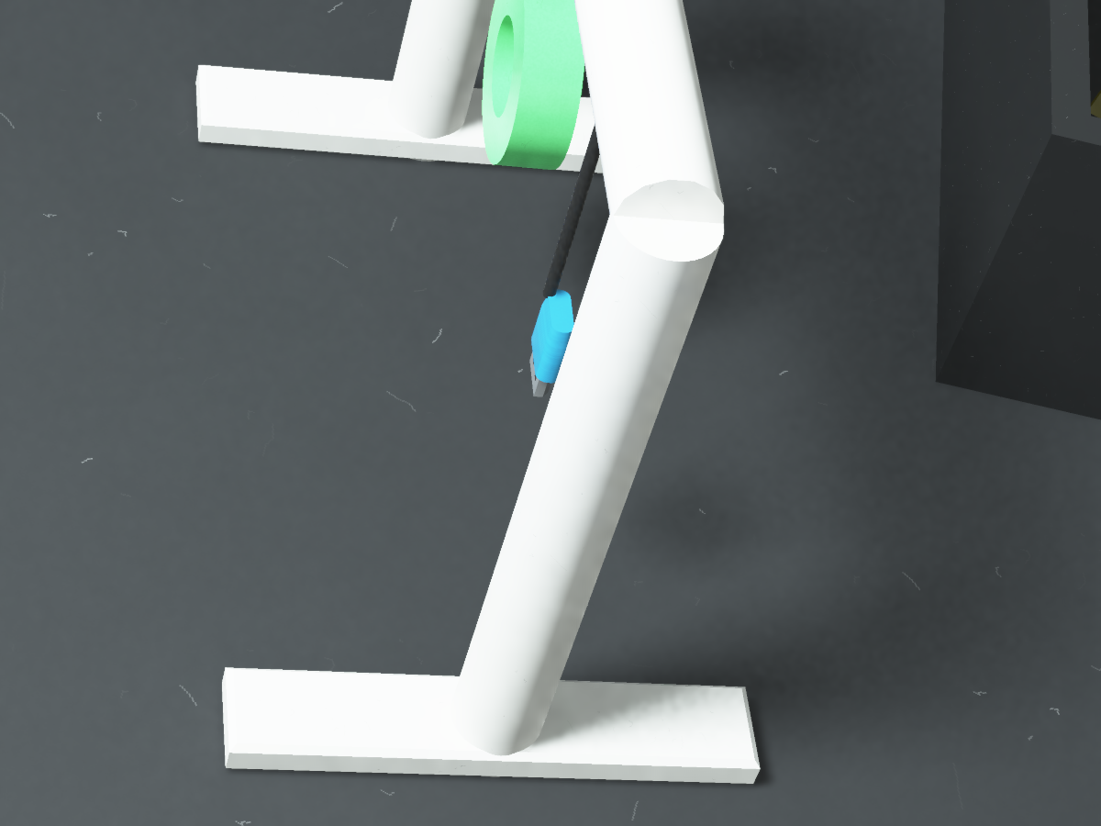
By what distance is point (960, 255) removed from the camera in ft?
3.368

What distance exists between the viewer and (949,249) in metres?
1.047

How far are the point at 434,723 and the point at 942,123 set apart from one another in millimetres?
365

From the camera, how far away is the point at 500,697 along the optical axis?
0.843 meters

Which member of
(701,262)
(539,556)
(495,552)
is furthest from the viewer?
(495,552)

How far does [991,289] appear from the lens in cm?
98.5

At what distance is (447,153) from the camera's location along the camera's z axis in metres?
1.035

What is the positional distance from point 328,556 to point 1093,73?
405mm

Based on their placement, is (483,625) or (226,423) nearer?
(483,625)

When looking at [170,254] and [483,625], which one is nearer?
[483,625]

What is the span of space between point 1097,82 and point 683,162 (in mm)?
472

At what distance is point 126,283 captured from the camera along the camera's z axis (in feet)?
3.182

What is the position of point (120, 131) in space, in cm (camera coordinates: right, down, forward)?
(-14.8, -9.7, 101.5)

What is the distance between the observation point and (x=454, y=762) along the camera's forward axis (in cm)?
86.2

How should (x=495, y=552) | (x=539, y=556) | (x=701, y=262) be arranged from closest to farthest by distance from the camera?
(x=701, y=262) → (x=539, y=556) → (x=495, y=552)

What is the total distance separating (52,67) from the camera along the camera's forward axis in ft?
3.376

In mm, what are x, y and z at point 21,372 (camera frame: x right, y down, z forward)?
(-168, -13, 935)

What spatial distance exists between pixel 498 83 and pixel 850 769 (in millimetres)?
242

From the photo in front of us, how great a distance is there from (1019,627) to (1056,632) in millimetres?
13

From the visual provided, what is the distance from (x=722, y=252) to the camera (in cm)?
104.0

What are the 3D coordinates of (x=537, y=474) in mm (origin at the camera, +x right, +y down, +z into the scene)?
(-4, 16, 781)

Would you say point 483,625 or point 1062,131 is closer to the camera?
point 483,625

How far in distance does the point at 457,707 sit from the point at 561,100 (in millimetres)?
186
